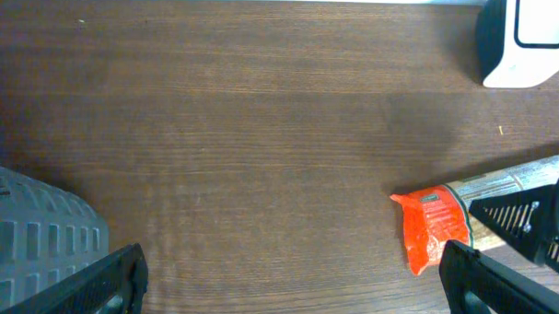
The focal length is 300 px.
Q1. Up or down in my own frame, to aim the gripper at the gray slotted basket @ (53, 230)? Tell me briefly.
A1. Go down.

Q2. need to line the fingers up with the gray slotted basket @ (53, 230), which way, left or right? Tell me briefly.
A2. Confirmed: left.

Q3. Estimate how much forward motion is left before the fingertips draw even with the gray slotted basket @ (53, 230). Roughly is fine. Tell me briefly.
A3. The gray slotted basket @ (53, 230): 110mm.

